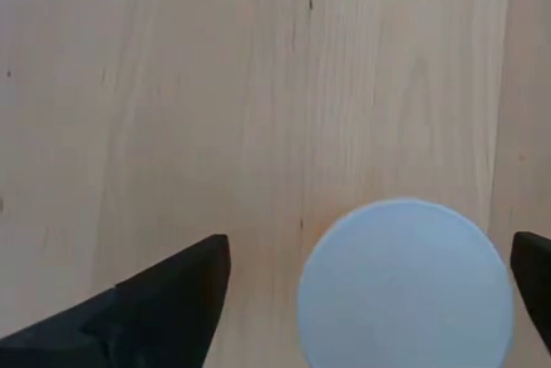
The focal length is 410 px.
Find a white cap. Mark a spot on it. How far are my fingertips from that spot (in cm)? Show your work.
Where the fingertips would meet: at (373, 258), depth: about 10.9 cm
White cap: at (404, 292), depth: about 8.1 cm
Forward = object depth - fingertip depth = 8.1 - 10.9 = -2.8 cm
Right of the fingertips: about 0.4 cm
Down from the fingertips: about 0.2 cm
Straight-line distance = sqrt(forward^2 + right^2 + down^2) = sqrt((-2.8)^2 + 0.4^2 + 0.2^2) = 2.8 cm
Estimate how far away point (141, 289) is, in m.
0.076
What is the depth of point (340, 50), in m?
0.150
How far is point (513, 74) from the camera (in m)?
0.153
